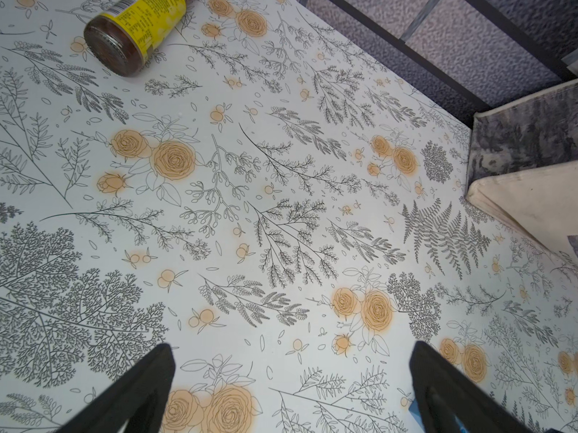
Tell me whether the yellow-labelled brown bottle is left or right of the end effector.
Left.
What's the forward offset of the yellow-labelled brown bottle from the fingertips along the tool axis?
Approximately 19 cm.
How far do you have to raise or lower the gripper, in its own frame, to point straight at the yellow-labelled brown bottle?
Up 13 cm.
